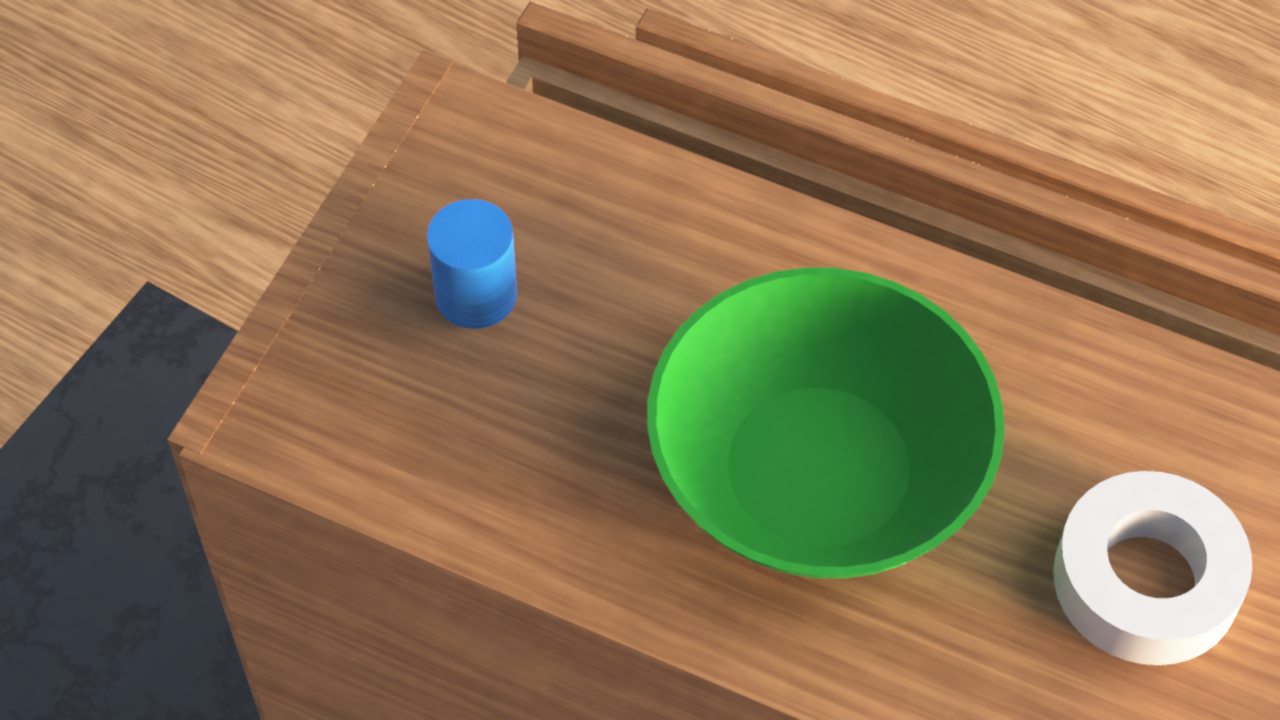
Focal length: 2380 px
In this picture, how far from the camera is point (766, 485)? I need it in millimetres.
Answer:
The depth is 794 mm.
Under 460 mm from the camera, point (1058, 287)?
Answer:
No
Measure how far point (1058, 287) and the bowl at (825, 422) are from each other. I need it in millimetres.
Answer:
~137 mm
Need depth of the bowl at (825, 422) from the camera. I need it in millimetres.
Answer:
It's roughly 807 mm from the lens.
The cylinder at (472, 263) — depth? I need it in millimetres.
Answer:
800 mm from the camera.
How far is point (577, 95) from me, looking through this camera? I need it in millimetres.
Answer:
Looks like 930 mm.
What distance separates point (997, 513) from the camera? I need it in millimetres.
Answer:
It's 793 mm away.
